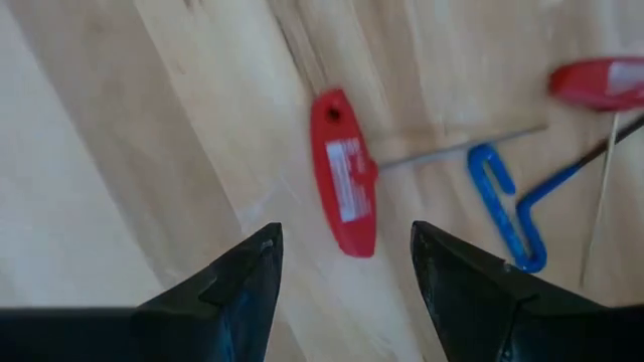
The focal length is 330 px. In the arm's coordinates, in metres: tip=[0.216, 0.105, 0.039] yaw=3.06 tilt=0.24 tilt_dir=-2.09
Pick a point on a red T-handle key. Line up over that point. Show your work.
Red T-handle key: pixel (343, 191)
Where the gripper would land: (335, 209)
Gap right in the picture ≈ 0.003 m
Gap up in the picture ≈ 0.008 m
Picture right, in the arm's axes = (cos(yaw), sin(yaw)) = (cos(3.06), sin(3.06)) = (-0.997, 0.082)
Picture up, in the arm's axes = (-sin(yaw), cos(yaw)) = (-0.082, -0.997)
Move = gap right * picture right + gap up * picture up = 0.003 * (-0.997, 0.082) + 0.008 * (-0.082, -0.997) = (-0.004, -0.008) m
New position = tip + move = (0.216, 0.105) + (-0.004, -0.008) = (0.212, 0.097) m
Length of the move = sqrt((-0.004)^2 + (-0.008)^2) = 0.009 m
Lined up already (within 0.02 m)? 0.009 < 0.02, so yes
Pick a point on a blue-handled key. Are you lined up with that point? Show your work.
Blue-handled key: pixel (508, 201)
Where the gripper would land: (335, 209)
Gap right in the picture ≈ 0.097 m
Gap up in the picture ≈ -0.002 m
Picture right, in the arm's axes = (cos(yaw), sin(yaw)) = (cos(3.06), sin(3.06)) = (-0.997, 0.082)
Picture up, in the arm's axes = (-sin(yaw), cos(yaw)) = (-0.082, -0.997)
Move = gap right * picture right + gap up * picture up = 0.097 * (-0.997, 0.082) + (-0.002) * (-0.082, -0.997) = (-0.097, 0.010) m
New position = tip + move = (0.216, 0.105) + (-0.097, 0.010) = (0.119, 0.115) m
Length of the move = sqrt((-0.097)^2 + 0.010^2) = 0.098 m
Lined up (within 0.02 m)? 0.098 >= 0.02, so no
